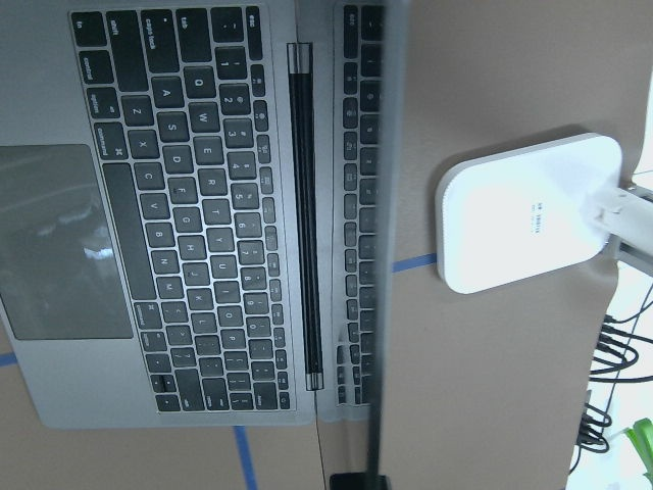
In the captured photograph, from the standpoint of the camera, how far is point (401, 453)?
51.3 cm

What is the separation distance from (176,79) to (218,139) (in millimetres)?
42

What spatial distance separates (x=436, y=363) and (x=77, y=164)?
362mm

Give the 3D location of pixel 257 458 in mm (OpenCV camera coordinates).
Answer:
(-66, 203, 455)

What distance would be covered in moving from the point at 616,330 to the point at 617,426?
29.0 cm

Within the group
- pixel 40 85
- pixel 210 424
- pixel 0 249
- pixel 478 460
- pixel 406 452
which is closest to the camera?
pixel 40 85

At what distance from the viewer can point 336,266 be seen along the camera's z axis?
35.1 cm

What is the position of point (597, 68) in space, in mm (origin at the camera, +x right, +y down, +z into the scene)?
(226, -148, 393)

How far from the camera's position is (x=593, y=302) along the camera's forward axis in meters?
0.505

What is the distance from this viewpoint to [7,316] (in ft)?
1.085

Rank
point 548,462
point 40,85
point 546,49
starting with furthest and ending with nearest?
point 548,462 → point 546,49 → point 40,85

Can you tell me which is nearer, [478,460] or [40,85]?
[40,85]

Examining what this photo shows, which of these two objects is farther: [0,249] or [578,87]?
[578,87]

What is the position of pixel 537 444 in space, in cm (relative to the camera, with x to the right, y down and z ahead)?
(25.8, 24.2, 58.0)

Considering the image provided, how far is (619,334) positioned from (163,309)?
0.581 meters

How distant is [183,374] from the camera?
0.377 meters

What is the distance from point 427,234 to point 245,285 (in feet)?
0.539

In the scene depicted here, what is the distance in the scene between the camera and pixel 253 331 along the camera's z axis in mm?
363

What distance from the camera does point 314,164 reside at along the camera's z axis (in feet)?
1.035

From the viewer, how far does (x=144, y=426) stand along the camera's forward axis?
0.399m

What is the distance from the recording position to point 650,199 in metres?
0.428

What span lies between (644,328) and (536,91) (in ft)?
1.720

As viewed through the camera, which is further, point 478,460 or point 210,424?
point 478,460
